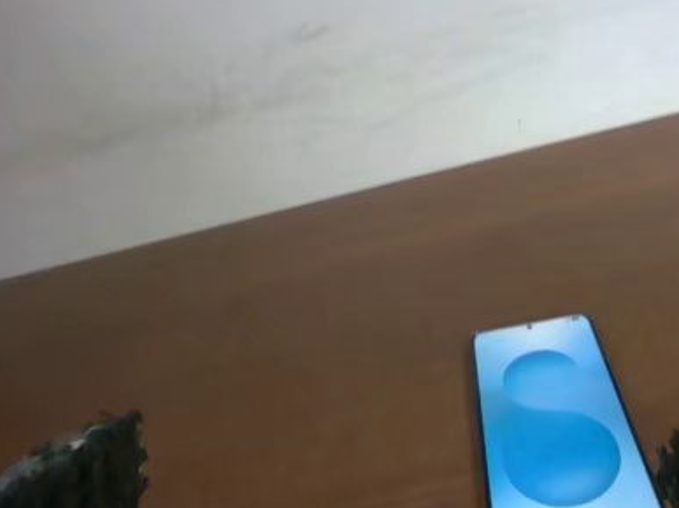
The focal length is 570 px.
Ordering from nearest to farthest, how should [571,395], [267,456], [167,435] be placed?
[571,395]
[267,456]
[167,435]

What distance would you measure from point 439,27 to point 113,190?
1.268 ft

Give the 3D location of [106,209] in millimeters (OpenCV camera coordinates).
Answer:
(-254, -49, 664)

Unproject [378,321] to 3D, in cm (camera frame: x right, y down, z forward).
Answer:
(2.9, 4.9, 41.6)

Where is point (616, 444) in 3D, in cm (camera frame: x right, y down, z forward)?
(13.3, 9.2, 25.7)

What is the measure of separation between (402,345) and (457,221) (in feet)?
0.544

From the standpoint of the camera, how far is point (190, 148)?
0.622 m

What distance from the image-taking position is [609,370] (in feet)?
0.979

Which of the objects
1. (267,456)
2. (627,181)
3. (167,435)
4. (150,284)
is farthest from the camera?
(150,284)

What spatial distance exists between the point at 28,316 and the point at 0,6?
0.294m

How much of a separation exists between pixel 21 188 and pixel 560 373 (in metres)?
0.596

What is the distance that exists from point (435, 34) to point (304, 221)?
23.0 cm

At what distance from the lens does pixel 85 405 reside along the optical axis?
0.443m

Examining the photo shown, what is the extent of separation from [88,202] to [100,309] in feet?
0.483

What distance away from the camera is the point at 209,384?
41.7 centimetres

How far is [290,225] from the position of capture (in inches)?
24.07

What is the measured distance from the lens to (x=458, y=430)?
0.308m

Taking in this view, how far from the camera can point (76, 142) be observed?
62.7 centimetres

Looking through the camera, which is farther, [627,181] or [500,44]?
[500,44]

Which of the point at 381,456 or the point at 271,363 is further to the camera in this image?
the point at 271,363

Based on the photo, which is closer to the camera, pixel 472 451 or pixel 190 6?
pixel 472 451

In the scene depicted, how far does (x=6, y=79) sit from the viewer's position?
1.970ft

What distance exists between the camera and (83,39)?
57.6cm
